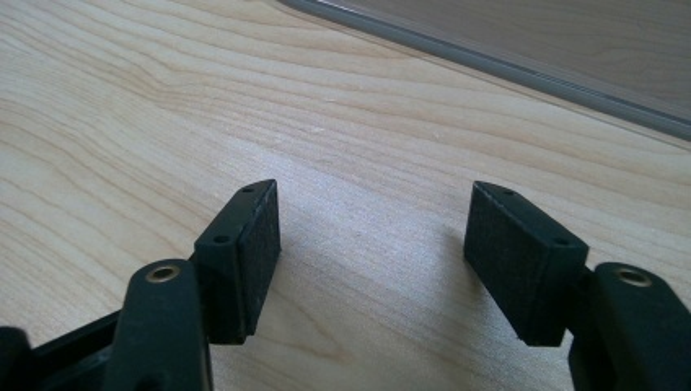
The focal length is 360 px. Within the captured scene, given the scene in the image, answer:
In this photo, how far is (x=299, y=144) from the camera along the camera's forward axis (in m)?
0.126

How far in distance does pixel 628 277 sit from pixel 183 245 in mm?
109

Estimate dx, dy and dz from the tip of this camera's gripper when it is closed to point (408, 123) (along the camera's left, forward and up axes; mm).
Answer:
(-14, 18, 33)

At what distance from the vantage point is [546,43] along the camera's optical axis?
0.150 metres

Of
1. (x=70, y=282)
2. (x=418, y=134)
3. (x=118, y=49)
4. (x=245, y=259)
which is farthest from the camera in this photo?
(x=118, y=49)

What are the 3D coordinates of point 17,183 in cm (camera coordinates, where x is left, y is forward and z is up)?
(11.0, 11.8, 0.4)

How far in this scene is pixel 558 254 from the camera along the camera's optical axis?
6.4 centimetres

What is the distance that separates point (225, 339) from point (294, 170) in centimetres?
6.6

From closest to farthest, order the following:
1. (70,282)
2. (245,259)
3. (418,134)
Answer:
(245,259)
(70,282)
(418,134)

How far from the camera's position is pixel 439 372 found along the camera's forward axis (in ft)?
0.296

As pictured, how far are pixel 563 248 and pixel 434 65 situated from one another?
0.103m

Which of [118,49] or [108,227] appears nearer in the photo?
[108,227]

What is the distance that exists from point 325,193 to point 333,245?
1.8 centimetres

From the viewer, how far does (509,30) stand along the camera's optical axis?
0.154 m

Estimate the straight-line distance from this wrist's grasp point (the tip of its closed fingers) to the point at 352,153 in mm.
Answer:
25

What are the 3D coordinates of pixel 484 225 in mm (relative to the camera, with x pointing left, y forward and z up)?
(-33, 84, -7)

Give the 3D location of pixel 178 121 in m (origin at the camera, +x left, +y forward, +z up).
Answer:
(0.062, 0.131, 0.027)

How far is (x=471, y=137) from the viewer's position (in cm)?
12.7

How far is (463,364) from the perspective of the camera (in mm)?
91

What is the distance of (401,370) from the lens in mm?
90

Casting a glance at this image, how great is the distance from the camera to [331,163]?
12.2 centimetres

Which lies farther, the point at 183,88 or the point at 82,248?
the point at 183,88

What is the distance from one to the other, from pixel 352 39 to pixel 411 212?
3.37 inches

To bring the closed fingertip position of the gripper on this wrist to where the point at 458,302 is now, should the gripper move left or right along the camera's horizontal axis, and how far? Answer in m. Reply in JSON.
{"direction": "right", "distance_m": 0.023}

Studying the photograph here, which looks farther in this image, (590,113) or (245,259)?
(590,113)

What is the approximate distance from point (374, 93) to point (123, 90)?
0.099 m

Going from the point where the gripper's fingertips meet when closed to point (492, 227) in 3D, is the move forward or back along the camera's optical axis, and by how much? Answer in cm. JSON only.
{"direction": "back", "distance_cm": 3.1}
